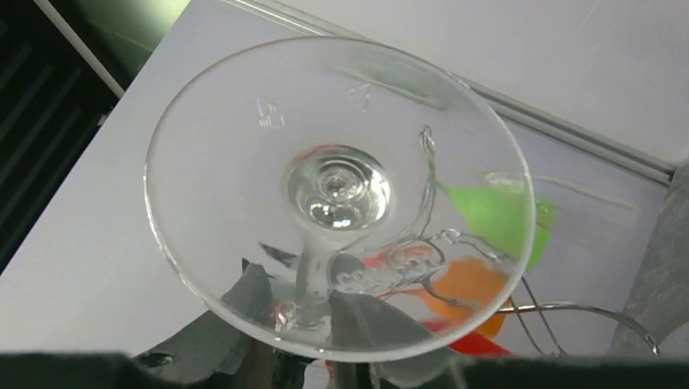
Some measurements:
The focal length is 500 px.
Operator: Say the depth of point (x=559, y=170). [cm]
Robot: Point (x=559, y=170) sits about 87.1 cm away.
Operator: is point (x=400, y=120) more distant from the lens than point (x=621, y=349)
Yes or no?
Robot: no
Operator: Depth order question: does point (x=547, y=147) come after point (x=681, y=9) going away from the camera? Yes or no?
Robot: yes
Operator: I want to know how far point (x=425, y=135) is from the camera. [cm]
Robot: The depth is 13.7 cm.
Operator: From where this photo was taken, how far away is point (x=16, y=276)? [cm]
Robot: Roughly 83.5 cm.
